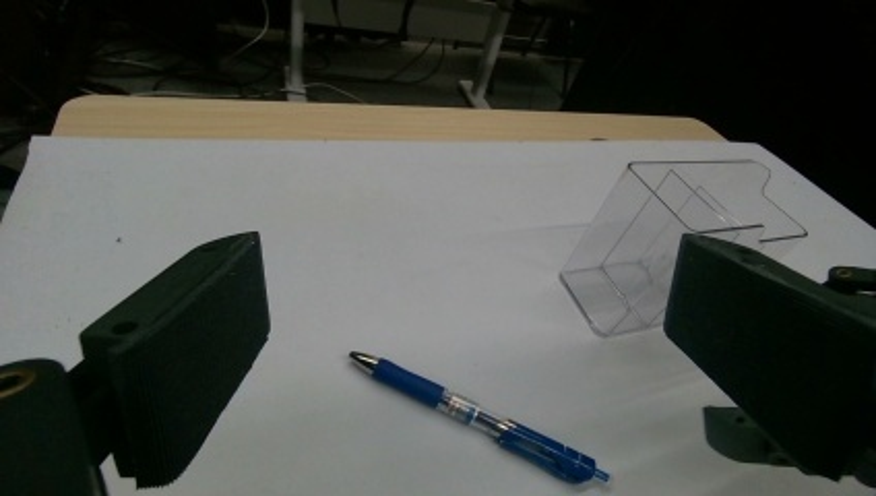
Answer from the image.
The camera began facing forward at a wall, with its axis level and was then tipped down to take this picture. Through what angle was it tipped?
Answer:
About 43°
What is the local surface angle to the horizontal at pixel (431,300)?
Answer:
About 0°
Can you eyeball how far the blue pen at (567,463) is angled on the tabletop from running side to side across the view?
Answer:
About 22°
